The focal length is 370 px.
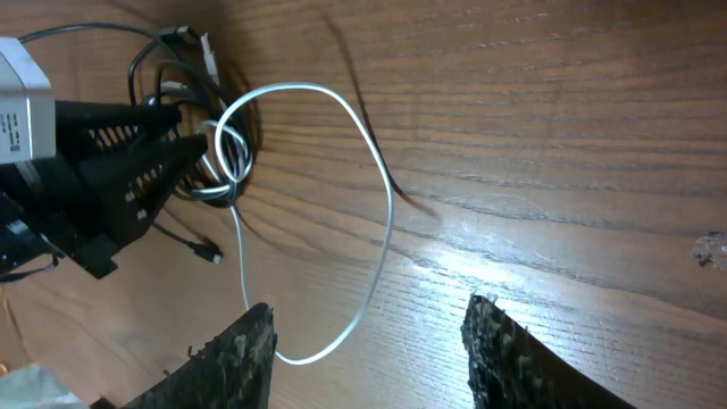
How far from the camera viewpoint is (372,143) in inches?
8.70

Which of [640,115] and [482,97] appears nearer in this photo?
[640,115]

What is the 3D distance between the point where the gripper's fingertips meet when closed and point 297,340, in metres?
0.236

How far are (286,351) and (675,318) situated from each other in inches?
10.68

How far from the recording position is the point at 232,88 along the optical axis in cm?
26.9

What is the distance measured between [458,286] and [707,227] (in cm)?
11.5

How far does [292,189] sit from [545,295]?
17.3 cm

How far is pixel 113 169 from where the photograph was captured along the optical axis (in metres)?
0.210

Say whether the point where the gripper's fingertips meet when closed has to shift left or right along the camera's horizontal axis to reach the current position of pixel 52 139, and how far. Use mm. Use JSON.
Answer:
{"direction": "left", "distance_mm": 143}

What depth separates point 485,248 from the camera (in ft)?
0.663

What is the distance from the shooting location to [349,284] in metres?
0.262

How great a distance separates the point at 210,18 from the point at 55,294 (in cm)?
61.1

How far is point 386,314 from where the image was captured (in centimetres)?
25.1

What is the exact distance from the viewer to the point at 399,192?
22.1 cm

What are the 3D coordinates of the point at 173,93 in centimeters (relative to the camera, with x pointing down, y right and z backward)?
(-9.0, -15.5, -30.4)

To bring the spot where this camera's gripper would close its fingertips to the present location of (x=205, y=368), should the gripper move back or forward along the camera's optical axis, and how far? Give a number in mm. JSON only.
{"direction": "back", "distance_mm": 32}

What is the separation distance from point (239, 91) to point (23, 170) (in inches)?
5.24

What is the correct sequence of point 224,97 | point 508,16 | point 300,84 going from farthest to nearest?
point 224,97 > point 300,84 > point 508,16

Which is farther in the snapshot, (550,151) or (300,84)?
(300,84)

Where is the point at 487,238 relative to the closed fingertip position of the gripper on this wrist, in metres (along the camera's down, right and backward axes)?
(-0.016, 0.070, -0.105)

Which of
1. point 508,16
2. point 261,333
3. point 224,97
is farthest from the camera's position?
point 224,97

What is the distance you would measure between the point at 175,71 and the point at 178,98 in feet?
0.070

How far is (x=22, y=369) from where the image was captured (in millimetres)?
839

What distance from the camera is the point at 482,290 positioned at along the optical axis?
0.210 m

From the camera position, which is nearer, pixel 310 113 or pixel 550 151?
pixel 550 151

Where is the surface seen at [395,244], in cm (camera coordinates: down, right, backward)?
(2.6, 2.2, -23.2)

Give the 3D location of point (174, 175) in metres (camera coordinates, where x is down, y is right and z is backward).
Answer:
(-0.019, -0.127, -0.250)
